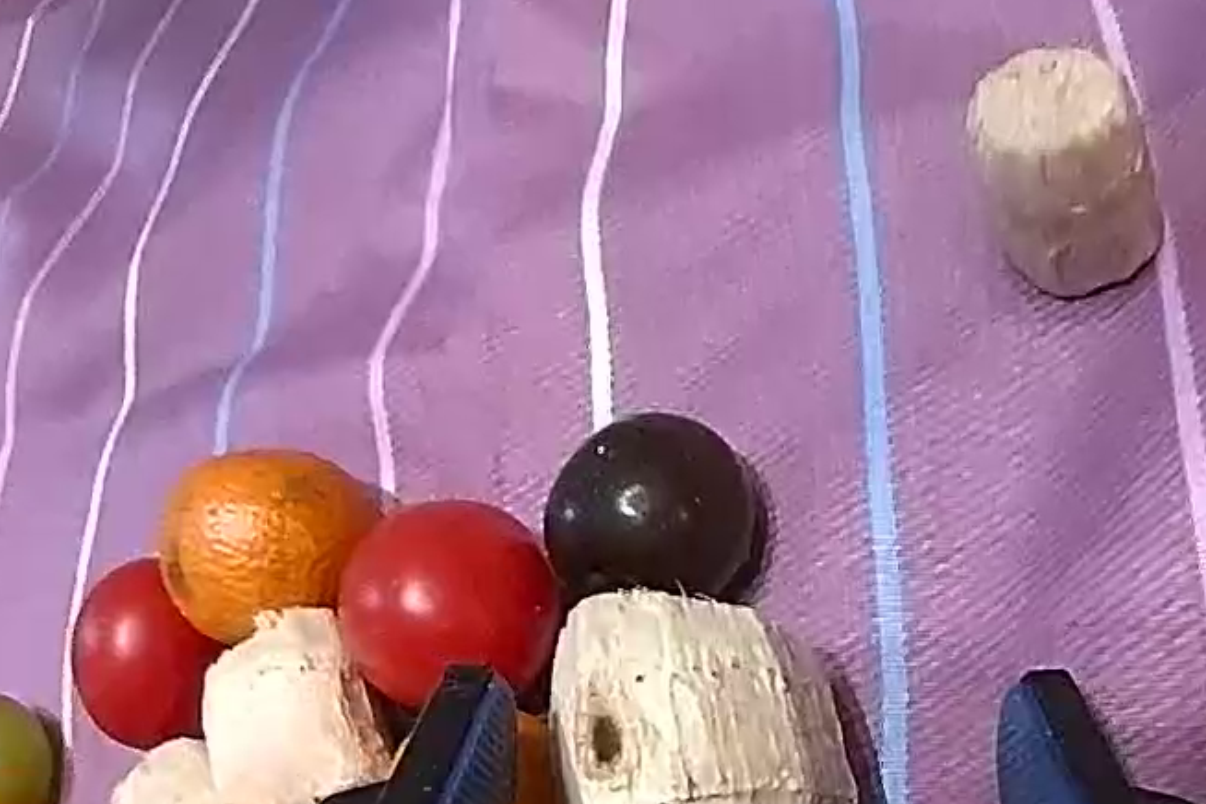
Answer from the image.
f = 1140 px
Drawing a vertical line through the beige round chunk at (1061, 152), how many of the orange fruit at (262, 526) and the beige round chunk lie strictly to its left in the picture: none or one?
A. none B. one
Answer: B.
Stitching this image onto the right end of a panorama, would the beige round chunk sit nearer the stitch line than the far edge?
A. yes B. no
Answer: B.
